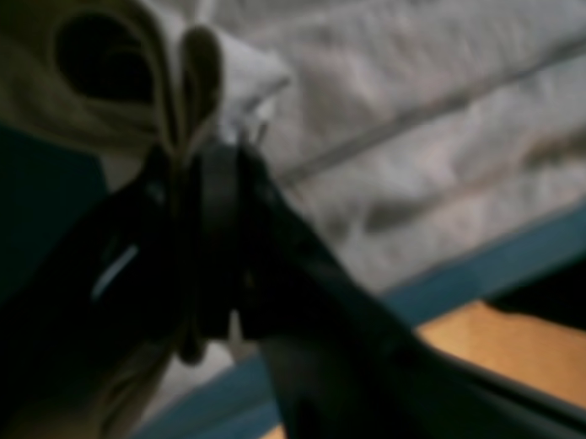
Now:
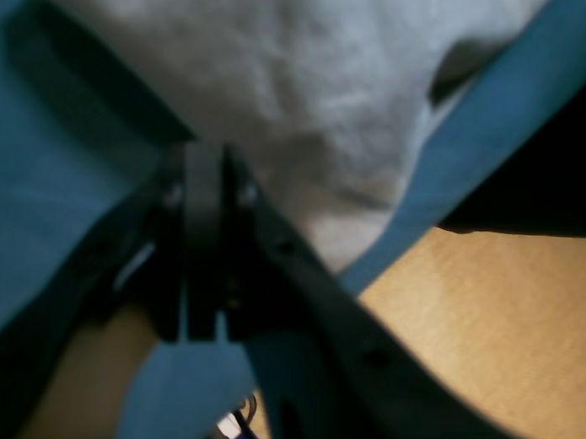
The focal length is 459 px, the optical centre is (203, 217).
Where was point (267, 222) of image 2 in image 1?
on the gripper
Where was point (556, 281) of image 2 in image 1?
[565, 389]
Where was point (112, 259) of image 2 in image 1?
on the gripper
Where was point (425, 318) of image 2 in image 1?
hidden
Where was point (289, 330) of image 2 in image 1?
on the gripper
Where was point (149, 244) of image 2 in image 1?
on the gripper
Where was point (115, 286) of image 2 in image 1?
on the gripper
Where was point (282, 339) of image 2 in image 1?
on the gripper
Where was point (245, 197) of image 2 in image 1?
on the gripper
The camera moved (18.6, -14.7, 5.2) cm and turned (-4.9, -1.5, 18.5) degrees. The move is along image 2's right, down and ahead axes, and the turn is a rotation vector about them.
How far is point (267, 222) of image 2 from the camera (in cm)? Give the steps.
Same point in image 1: it moves with the camera, so can't triangulate
Depth by eye ≈ 8.9 cm
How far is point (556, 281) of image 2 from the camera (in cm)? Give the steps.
Same point in image 1: (565, 389)
Lens distortion: small
With the camera's turn undone = (565, 389) rotated by (4.9, 1.5, -18.5) degrees = (608, 225)
Parallax in y = 225 - 281 = -56 px
Pixels from centre = 225 - 217 = 8 px
Depth = (focal length * move down - pixels from centre * move ahead) / parallax = (459 * (-14.7) - 8 * 5.2) / (-56) = (-6747.3 - 41.6) / (-56) = -6788.9 / (-56) = 121.2 cm
